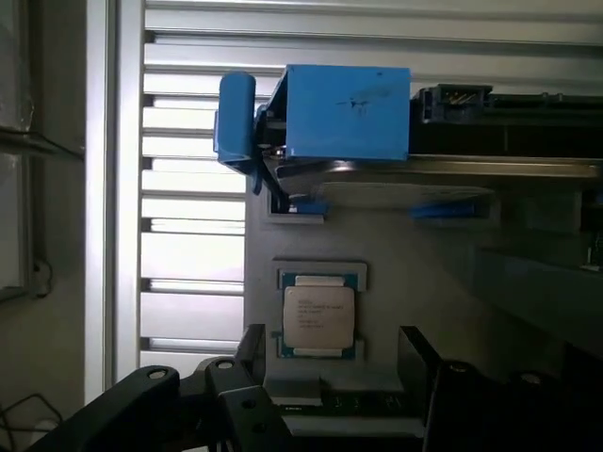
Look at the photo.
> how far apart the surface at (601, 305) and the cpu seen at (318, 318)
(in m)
0.135
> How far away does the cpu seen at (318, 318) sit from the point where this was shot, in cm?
22.1
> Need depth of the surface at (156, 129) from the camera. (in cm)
23.9
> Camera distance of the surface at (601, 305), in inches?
5.0
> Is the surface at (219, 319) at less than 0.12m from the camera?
no
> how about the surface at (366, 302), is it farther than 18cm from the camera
yes
